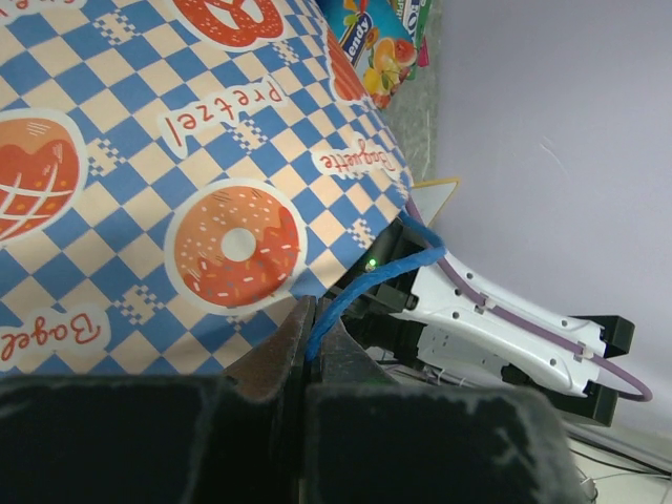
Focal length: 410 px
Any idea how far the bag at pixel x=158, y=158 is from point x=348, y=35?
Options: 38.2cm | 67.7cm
38.2cm
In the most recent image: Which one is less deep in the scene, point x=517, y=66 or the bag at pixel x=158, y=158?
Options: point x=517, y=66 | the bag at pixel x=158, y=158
the bag at pixel x=158, y=158
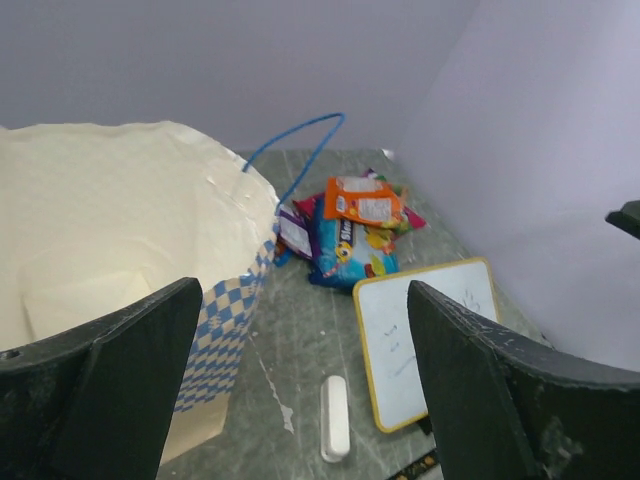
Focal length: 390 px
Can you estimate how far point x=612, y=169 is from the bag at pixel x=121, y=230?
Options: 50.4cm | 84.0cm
84.0cm
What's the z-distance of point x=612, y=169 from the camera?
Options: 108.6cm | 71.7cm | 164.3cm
71.7cm
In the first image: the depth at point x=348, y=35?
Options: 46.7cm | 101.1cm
46.7cm
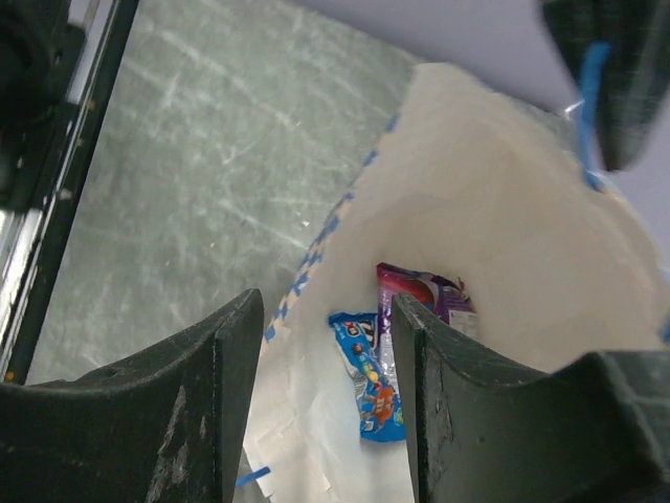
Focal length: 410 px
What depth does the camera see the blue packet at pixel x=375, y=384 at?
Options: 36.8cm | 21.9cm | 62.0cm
36.8cm
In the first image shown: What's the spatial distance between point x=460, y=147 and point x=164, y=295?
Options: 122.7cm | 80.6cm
80.6cm
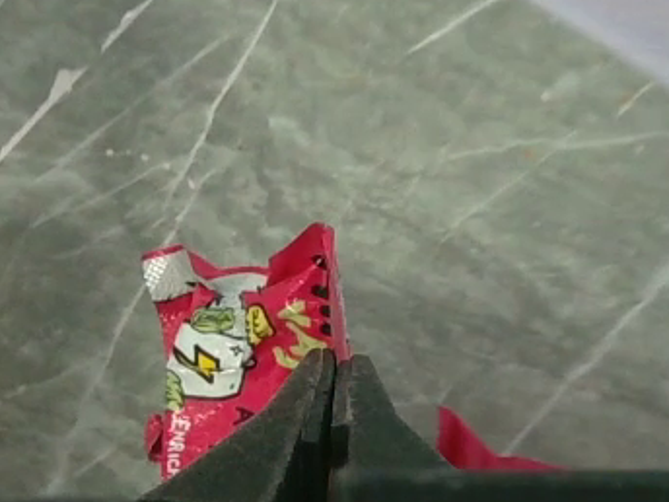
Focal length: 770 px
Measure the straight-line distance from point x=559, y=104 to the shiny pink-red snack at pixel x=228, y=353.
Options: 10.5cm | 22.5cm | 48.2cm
22.5cm
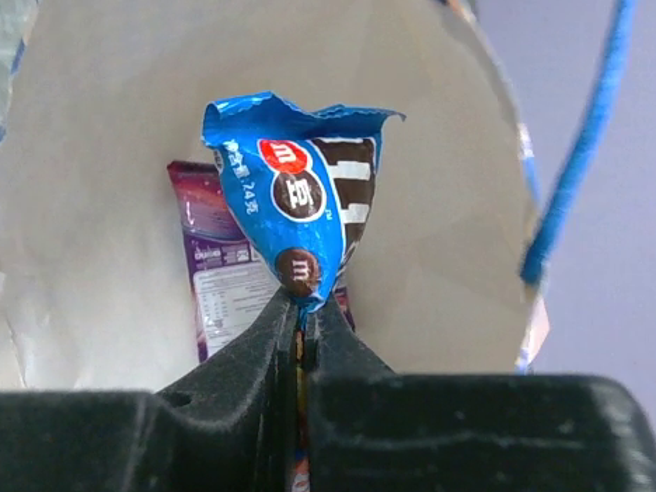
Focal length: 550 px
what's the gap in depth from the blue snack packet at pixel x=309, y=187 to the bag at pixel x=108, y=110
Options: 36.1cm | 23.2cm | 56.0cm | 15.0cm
23.2cm
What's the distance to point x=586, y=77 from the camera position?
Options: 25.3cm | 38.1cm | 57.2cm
57.2cm
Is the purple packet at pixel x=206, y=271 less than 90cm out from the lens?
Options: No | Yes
Yes
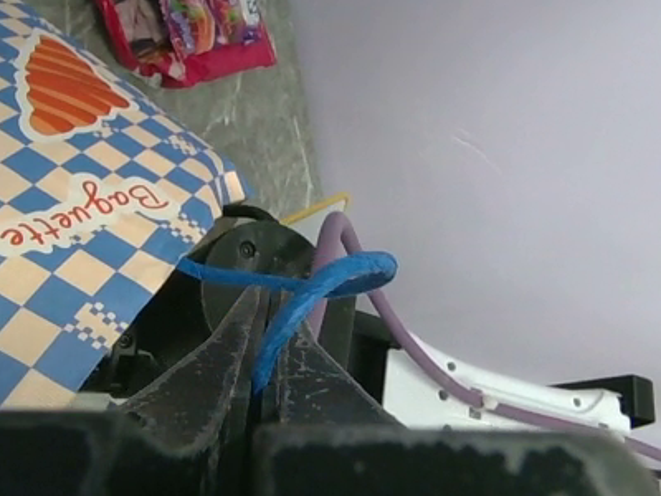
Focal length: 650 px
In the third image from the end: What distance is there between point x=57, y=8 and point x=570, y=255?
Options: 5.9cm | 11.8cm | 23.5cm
23.5cm
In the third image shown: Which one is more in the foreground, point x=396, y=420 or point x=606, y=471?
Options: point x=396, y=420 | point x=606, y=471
point x=606, y=471
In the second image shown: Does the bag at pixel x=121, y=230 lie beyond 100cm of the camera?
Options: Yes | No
No
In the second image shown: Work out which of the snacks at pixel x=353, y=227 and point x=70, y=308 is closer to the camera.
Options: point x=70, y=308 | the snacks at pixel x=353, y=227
point x=70, y=308
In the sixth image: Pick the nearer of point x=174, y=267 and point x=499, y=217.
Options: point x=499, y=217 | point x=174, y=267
point x=174, y=267
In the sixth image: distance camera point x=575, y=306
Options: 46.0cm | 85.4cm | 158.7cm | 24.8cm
85.4cm
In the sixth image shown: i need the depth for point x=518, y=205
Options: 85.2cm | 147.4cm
85.2cm
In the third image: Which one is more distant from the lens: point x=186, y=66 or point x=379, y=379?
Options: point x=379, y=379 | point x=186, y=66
point x=186, y=66
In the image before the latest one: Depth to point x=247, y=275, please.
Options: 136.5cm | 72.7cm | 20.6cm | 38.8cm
38.8cm
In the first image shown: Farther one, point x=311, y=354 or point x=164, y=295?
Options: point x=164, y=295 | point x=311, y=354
point x=164, y=295
